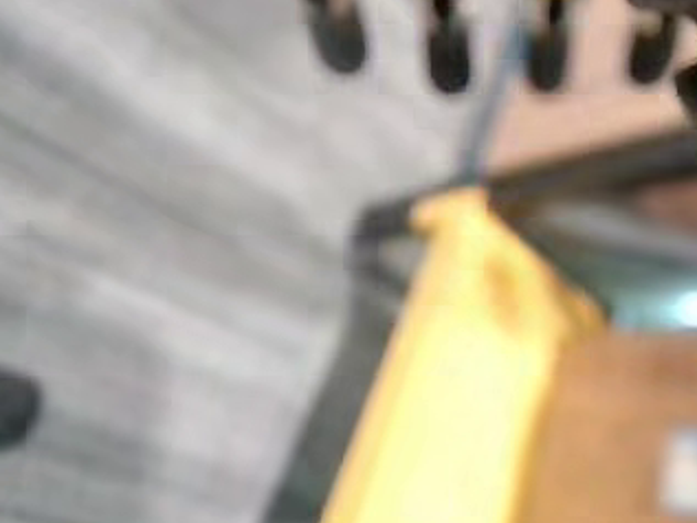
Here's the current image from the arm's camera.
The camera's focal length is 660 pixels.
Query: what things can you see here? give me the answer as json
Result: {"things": ["streaky floor-like surface", "cloth-like item draped over a dark edge", "flat brown surface", "rounded dark tips along the top", "small pale patch at the right"]}
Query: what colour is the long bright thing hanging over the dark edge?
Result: it's yellow.
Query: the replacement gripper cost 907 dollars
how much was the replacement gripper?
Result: it cost 907 dollars.
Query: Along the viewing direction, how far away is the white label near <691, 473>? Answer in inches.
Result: 18.6 in
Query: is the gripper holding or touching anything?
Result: nothing that i can see
